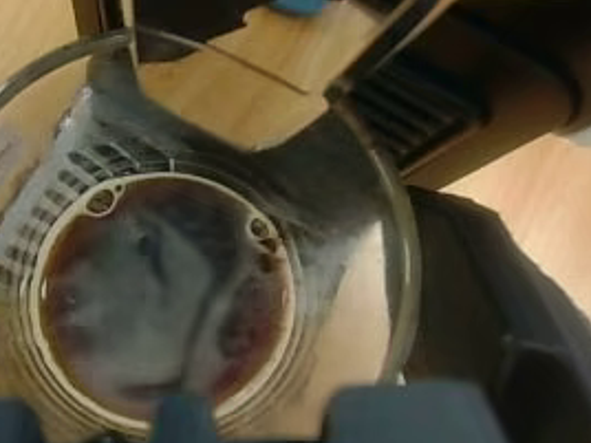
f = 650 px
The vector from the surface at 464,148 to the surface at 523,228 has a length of 5 inches.
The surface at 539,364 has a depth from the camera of 3 inches.
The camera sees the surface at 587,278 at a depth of 9 inches.
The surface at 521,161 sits 9 inches from the camera.
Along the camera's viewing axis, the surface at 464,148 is 5 inches out.
